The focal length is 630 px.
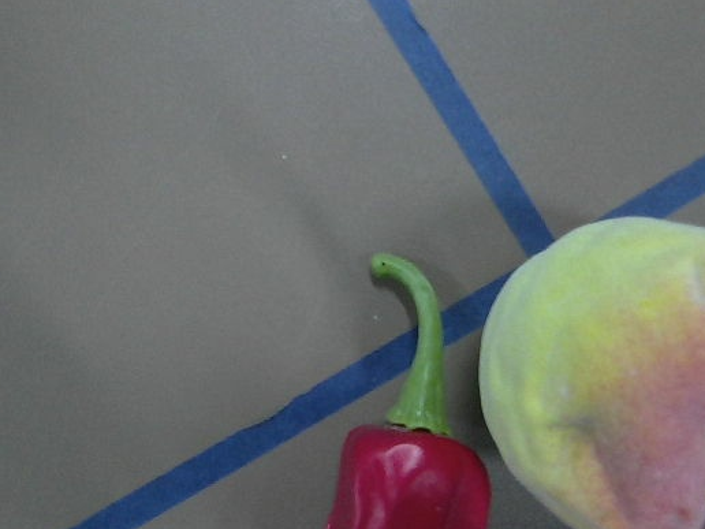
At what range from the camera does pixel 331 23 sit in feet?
0.612

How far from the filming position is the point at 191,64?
7.25 inches

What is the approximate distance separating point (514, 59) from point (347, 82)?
1.95 inches

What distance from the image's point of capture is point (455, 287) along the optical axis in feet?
0.621

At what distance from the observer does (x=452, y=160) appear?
0.189 metres

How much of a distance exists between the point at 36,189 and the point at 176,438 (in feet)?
0.275

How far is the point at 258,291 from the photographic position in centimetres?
18.6

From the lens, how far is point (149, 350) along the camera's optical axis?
0.185 meters

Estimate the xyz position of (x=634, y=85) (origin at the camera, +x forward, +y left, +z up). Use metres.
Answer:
(0.192, -0.083, 0.053)

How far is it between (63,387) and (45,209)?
5.2cm

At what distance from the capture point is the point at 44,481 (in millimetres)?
183

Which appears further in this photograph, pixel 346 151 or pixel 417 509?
pixel 346 151

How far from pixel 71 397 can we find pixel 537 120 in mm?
160

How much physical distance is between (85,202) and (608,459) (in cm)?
15.1

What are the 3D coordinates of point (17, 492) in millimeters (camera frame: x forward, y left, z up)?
(183, 99, -68)

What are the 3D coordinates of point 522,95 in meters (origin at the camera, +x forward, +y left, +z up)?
(0.190, -0.050, 0.050)

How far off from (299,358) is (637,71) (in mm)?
131

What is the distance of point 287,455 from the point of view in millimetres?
188

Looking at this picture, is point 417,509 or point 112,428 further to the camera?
point 112,428

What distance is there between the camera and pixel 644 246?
137 mm
